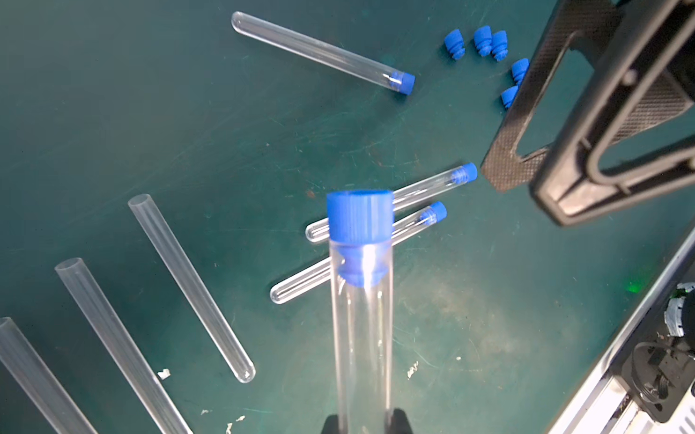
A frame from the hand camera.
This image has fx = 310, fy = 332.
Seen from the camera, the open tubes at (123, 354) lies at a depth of 23 cm.
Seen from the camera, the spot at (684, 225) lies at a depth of 32 cm.
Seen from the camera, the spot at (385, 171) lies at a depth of 27 cm.
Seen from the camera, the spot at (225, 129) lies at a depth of 26 cm.
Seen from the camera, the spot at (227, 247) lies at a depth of 25 cm.
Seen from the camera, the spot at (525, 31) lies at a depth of 32 cm.
